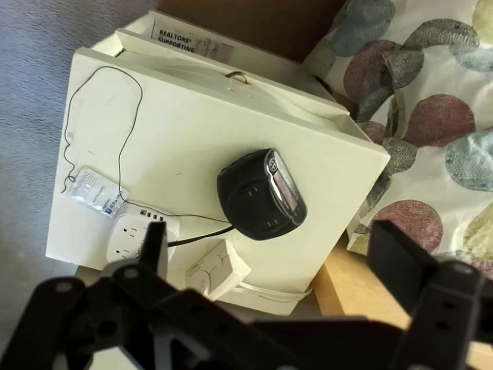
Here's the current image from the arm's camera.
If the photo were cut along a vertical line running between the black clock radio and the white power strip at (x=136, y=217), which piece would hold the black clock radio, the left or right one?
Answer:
Right.
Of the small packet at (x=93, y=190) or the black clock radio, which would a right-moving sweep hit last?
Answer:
The black clock radio.
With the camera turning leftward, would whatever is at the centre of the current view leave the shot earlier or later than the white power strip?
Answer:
Earlier.
